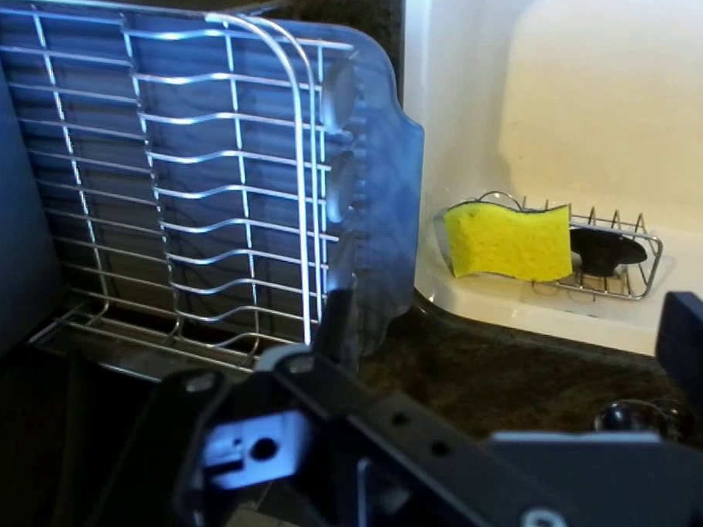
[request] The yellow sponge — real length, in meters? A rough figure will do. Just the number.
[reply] 0.11
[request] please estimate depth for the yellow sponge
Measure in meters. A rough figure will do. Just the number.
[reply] 0.53
